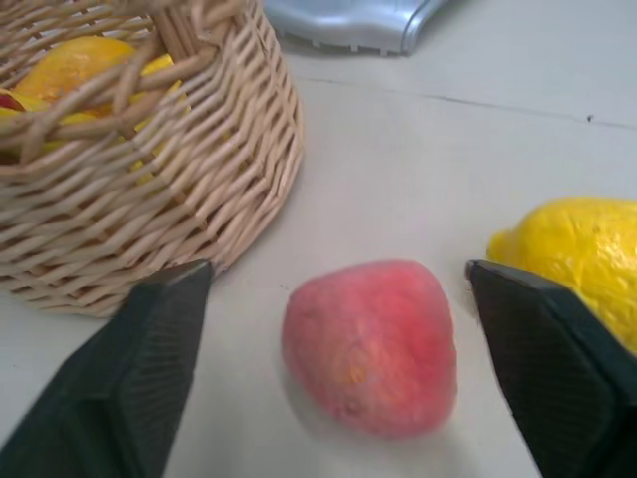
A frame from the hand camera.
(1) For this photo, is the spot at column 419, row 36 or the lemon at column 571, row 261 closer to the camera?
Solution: lemon at column 571, row 261
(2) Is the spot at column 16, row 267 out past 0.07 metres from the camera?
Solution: yes
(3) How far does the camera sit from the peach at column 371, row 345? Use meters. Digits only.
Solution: 0.110
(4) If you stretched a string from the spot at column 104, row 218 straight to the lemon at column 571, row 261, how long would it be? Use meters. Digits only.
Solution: 0.159
